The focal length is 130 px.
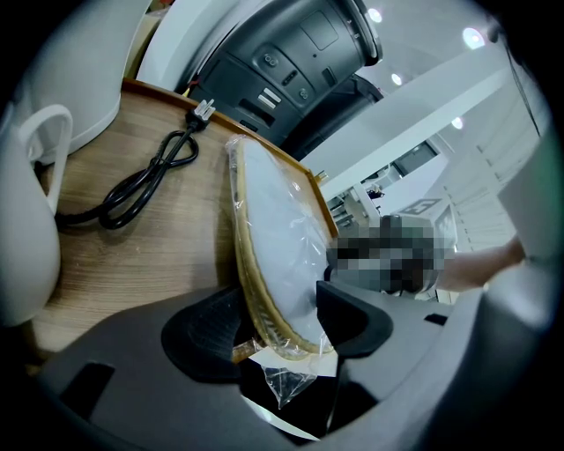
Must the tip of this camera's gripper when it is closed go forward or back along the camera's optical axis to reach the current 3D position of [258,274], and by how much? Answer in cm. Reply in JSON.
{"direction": "back", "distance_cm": 2.6}

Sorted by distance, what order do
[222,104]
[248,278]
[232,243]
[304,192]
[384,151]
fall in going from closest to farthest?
[248,278]
[232,243]
[304,192]
[222,104]
[384,151]

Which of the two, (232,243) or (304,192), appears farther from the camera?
(304,192)

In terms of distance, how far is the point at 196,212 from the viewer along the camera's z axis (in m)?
0.11

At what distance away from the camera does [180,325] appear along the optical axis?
0.120 feet

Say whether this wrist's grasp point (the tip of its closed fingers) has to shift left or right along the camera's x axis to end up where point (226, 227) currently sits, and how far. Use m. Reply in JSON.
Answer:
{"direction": "left", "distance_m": 0.061}

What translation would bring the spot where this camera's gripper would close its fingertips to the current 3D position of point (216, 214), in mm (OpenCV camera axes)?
(-71, -61, 11)

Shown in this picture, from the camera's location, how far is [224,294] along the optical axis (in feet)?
0.22

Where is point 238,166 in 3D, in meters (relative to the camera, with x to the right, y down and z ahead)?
(-0.041, -0.055, 0.119)

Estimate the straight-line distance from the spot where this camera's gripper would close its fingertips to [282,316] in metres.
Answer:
0.04

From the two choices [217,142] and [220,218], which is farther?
[217,142]

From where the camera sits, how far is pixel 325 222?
301mm

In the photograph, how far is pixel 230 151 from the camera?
0.15m

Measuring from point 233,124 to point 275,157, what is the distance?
0.344 feet

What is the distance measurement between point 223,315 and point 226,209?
0.10m

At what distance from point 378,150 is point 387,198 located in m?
4.14

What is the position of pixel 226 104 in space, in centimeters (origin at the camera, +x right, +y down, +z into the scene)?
(-23.2, -49.8, 42.4)

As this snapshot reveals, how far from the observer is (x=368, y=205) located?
675 mm

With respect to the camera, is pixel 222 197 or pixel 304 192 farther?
pixel 304 192

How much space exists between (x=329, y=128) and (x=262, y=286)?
41.32 inches

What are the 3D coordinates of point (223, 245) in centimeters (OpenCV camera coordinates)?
(-5.2, 2.1, 11.3)

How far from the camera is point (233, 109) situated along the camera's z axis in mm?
455

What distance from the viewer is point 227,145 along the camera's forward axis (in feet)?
0.54

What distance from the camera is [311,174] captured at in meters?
0.35

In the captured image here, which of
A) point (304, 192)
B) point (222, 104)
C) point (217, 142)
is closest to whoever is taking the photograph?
point (217, 142)

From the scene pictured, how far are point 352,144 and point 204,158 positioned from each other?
2.231 ft

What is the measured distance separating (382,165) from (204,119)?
80.6cm
